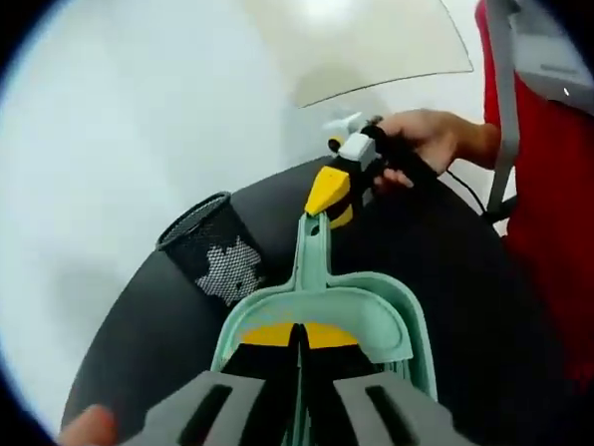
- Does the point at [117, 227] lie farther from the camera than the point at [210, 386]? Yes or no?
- Yes
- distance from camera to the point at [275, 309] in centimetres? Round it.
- ~14 centimetres
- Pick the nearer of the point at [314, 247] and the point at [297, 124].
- The point at [314, 247]
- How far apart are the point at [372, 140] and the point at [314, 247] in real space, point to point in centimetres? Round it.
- ~12 centimetres
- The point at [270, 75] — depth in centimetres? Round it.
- ~48 centimetres
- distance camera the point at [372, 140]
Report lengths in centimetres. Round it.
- ~19 centimetres
